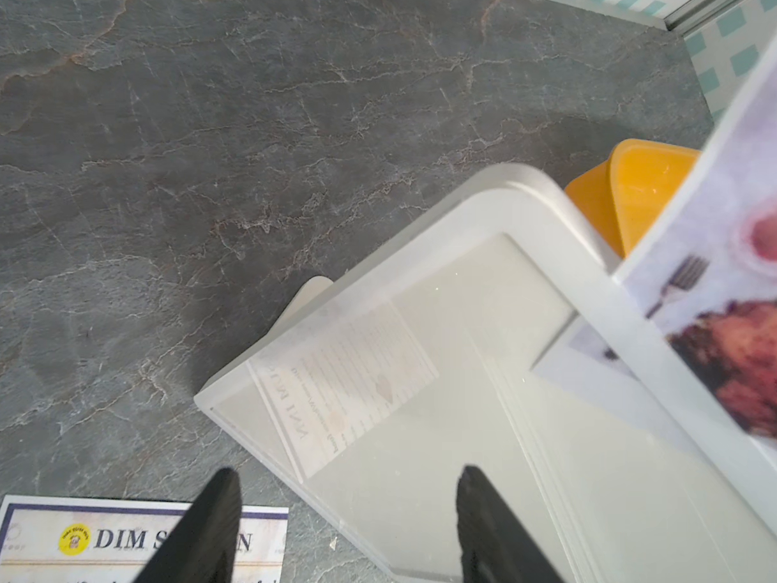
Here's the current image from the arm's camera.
[request] What is the Euclidean distance from the gripper fingertips to the white menu holder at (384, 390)? No need to be exact.
[reply] Approx. 6 cm.
